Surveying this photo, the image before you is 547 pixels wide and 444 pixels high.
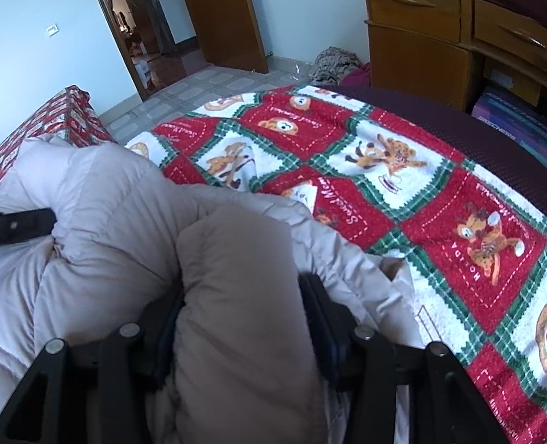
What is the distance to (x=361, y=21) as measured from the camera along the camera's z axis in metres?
1.052

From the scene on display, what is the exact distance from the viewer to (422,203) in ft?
0.469

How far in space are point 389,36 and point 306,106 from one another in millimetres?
647

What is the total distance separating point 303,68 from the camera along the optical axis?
5.097 feet

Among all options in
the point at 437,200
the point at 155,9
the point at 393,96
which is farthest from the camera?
the point at 155,9

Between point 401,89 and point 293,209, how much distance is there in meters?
0.795

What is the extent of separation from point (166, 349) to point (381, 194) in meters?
0.138

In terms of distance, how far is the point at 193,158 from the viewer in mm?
199

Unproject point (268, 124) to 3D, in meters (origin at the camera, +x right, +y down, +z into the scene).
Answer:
(-0.003, -0.080, 0.208)

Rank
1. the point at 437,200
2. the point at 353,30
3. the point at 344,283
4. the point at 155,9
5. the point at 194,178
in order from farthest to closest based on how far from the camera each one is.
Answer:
the point at 155,9 → the point at 353,30 → the point at 194,178 → the point at 437,200 → the point at 344,283

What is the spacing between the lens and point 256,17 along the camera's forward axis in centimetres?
146.8

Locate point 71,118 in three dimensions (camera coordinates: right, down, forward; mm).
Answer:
(-539, -281, 528)

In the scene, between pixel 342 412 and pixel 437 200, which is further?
pixel 437 200

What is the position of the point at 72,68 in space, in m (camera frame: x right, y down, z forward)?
(-1.526, -1.200, 1.359)

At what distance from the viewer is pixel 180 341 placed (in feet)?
0.243

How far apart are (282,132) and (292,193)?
6.7cm

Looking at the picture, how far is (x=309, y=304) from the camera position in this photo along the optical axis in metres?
0.093

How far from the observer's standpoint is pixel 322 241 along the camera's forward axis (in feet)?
0.392

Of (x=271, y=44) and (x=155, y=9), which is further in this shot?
(x=155, y=9)

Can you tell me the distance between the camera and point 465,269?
0.112m

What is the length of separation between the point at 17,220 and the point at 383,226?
22.4cm

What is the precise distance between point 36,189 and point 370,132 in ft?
0.788

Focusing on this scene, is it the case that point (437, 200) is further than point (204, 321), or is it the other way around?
point (437, 200)
